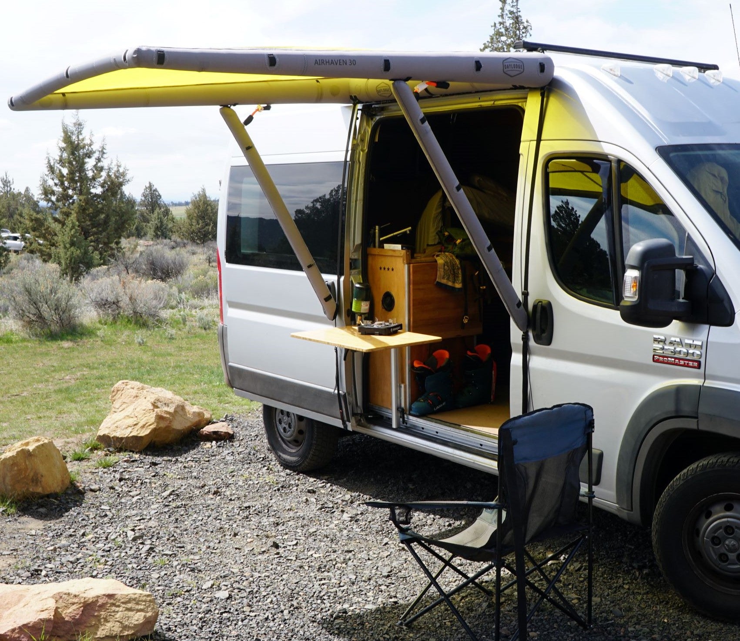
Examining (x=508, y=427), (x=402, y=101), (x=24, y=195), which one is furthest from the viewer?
(x=24, y=195)

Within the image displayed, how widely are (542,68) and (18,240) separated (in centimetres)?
4075

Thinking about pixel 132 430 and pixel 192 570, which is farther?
pixel 132 430

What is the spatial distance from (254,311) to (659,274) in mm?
3439

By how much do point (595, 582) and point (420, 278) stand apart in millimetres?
2112

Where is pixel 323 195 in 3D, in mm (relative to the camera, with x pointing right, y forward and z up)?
(-309, 5664, 838)

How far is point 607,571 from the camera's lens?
4.39 meters

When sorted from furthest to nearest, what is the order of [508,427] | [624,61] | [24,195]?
1. [24,195]
2. [624,61]
3. [508,427]

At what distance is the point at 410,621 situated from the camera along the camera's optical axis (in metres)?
3.84

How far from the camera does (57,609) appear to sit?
3.53 m

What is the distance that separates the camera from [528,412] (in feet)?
13.6

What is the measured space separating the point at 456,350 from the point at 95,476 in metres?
2.81

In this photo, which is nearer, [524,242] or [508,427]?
[508,427]

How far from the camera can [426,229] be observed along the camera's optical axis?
18.9ft

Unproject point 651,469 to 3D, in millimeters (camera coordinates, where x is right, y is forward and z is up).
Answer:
(1278, 3832, -677)

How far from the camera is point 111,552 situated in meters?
4.89

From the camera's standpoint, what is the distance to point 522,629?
3.34m

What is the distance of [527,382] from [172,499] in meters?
2.75

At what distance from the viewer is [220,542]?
198 inches

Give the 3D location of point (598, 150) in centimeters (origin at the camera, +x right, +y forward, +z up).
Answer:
(107, 395, 80)

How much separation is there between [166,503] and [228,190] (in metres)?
2.38

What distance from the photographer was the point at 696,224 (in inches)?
142

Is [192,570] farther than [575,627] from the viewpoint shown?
Yes
